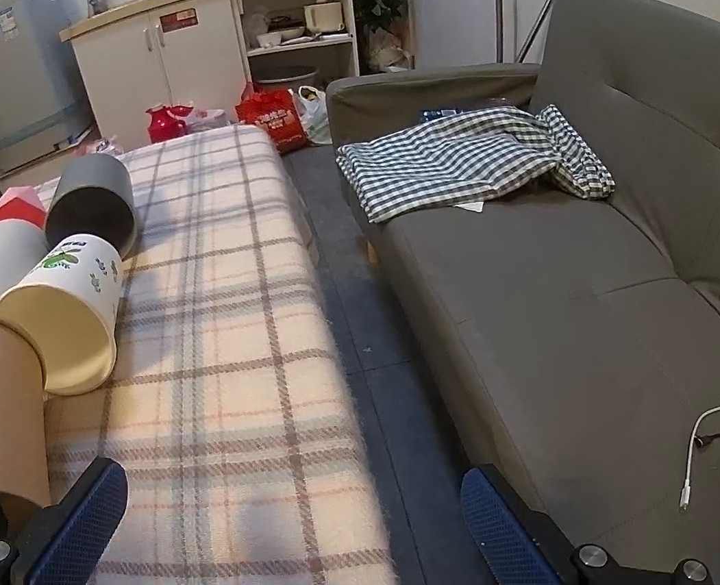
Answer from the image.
[request] Where in the image can you see a checked cloth?
[reply] (473, 157)
[request] Check whether the distance from the camera to the grey sofa near (638, 294) exceeds 1.1 m. True or false?
[reply] false
